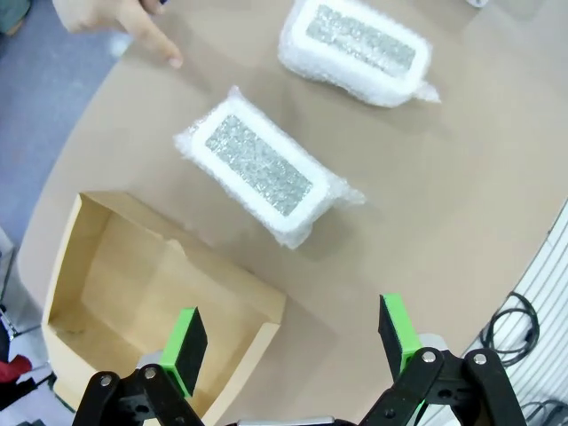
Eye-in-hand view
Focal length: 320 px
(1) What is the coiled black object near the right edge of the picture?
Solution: A black cable
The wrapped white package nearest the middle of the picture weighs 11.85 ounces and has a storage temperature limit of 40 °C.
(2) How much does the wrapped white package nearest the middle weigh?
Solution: It weighs 11.85 ounces.
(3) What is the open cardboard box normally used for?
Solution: It is normally used for holding, storing or shipping items.
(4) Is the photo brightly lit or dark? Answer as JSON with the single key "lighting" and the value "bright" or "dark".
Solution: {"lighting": "bright"}
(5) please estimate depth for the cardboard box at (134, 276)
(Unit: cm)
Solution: 37.7 centimeters
